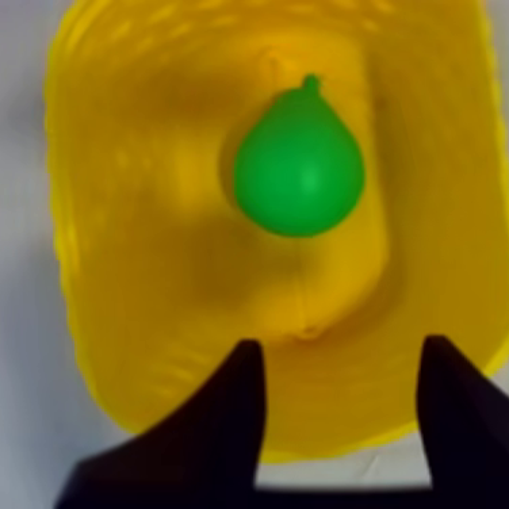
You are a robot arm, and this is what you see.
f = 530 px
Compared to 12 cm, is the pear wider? No.
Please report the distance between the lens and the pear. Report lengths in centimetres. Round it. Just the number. 24
